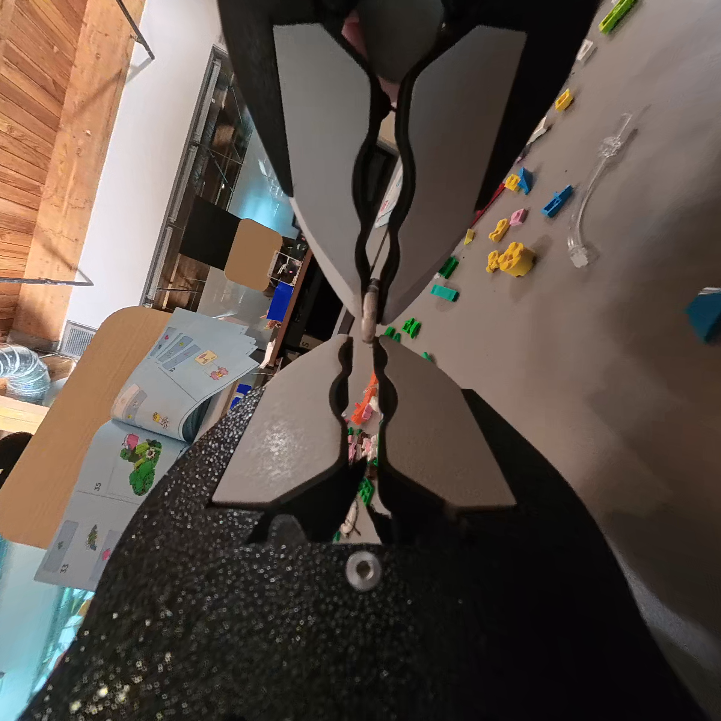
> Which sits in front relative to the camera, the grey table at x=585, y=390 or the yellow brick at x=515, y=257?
the grey table
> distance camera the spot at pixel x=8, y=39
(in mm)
2318 millimeters
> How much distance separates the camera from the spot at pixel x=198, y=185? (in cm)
350 centimeters
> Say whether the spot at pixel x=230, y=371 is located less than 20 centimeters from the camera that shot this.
no
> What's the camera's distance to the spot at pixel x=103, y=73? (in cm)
296 centimeters
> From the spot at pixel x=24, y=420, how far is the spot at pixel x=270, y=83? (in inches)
135 inches
